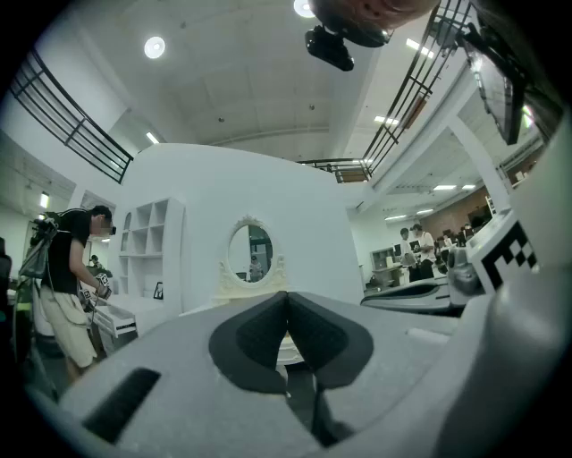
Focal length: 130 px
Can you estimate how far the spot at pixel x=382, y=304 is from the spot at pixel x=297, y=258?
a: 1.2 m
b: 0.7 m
a
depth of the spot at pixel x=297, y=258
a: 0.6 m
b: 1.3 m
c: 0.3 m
b
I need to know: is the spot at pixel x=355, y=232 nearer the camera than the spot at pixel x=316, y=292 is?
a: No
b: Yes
a
